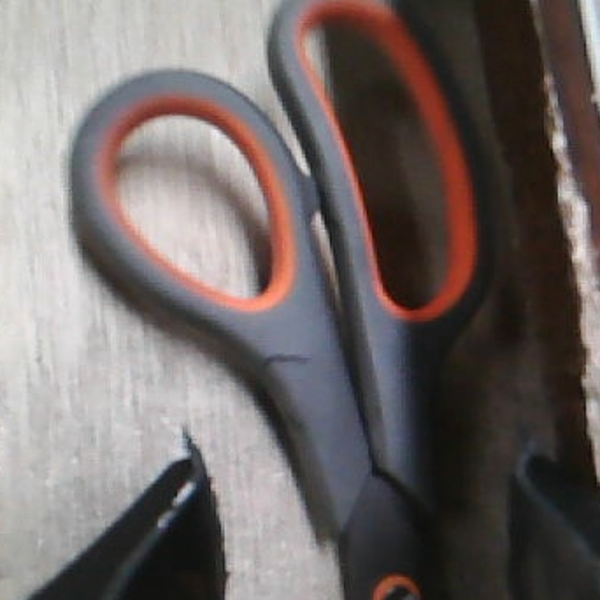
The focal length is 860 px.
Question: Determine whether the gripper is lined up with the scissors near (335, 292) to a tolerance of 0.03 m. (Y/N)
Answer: Y

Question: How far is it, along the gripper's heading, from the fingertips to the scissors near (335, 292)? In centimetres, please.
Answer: Ignoring sideways offset, the scissors near (335, 292) is ahead of the fingertips along the gripper's pointing direction by 6 cm.

